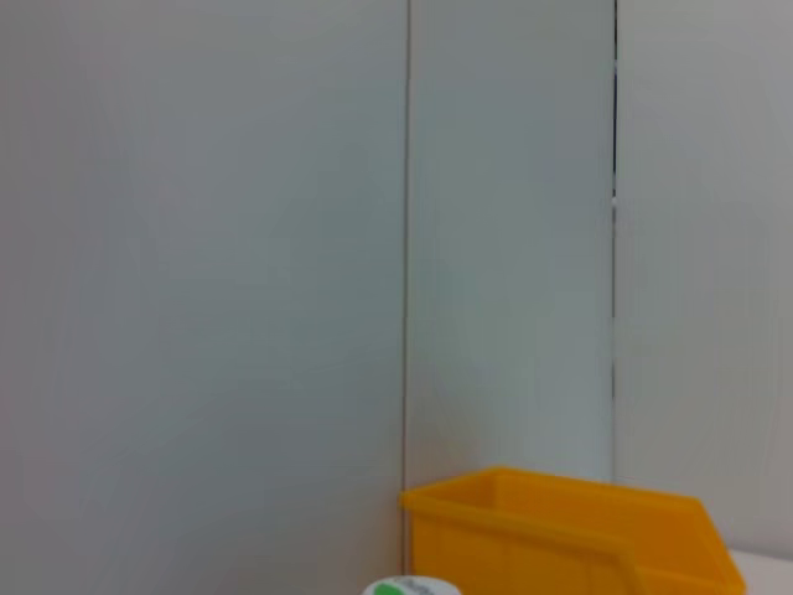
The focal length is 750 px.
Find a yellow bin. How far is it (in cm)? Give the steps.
Pixel: (497, 532)
Opposite edges: (411, 531), (715, 531)
Span in pixels = 715 − 411 = 304 px
Actual span ≈ 22.7 cm
Distance from the camera = focal length × actual span ÷ span in pixels = 750 × 22.7 ÷ 304 = 56.0 cm
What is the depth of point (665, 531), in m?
0.589
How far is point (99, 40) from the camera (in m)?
0.418
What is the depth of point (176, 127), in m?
0.454
